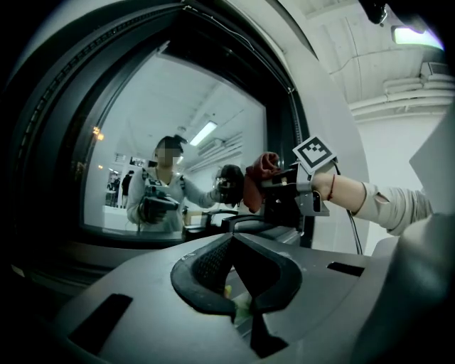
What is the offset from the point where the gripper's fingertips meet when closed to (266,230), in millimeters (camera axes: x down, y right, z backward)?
(114, 116, -229)

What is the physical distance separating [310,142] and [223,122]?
2476 millimetres

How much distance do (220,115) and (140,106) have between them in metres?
1.858

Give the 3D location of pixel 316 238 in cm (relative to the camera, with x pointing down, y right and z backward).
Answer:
(24.3, 36.8, -35.5)

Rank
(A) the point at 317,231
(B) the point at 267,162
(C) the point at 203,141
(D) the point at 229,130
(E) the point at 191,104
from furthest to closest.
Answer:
(C) the point at 203,141, (D) the point at 229,130, (E) the point at 191,104, (A) the point at 317,231, (B) the point at 267,162

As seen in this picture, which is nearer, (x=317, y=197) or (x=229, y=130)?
(x=317, y=197)

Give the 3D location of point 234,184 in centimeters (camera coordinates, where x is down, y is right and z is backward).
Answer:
(0.9, 1.4, -33.6)

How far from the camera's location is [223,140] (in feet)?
9.941

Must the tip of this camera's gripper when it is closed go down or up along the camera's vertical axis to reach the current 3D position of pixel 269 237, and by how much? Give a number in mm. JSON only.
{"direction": "down", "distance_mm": 104}

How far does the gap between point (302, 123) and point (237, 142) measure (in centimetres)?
237.9

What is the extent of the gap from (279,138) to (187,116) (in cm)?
235.3

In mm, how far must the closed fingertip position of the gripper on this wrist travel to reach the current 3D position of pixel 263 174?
170

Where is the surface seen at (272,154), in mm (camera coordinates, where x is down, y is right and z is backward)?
(-67, 104, -253)

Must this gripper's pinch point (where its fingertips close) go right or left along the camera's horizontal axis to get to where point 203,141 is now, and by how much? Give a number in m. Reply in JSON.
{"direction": "left", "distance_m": 0.795}

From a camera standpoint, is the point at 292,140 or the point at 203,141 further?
the point at 203,141

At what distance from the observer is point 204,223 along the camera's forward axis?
25.7 cm

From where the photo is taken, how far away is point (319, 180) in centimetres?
17.7

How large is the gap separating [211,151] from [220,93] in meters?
2.032

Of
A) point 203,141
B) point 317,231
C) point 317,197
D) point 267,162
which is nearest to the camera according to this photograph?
point 317,197

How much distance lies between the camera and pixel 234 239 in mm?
96

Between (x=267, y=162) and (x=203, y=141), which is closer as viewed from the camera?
(x=267, y=162)

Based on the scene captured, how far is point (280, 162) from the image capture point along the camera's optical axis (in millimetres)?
479

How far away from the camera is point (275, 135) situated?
0.519 m

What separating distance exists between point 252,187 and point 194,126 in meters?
2.542

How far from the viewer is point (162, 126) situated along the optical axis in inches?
93.50

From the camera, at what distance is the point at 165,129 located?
2.523 metres

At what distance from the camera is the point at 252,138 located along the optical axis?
681 millimetres
